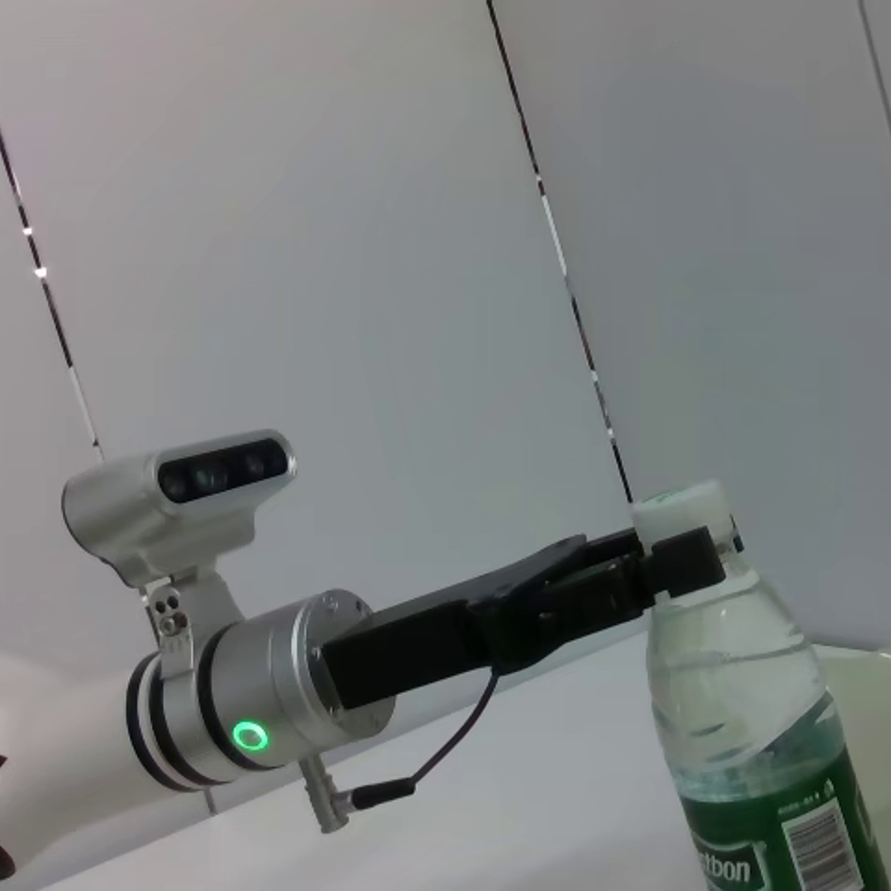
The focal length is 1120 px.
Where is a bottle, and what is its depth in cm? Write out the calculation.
Position in the image: (748, 724)
Edge pixels: (658, 728), (823, 677)
Apparent size = sqrt((823 - 658)^2 + (728 - 677)^2) = 173 px
Actual size ≈ 5.6 cm
Distance = focal length * actual size / apparent size = 1120 * 5.6 / 173 = 36.3 cm
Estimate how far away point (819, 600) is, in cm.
81.4
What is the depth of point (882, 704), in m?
0.574
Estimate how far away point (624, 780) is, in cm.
67.3
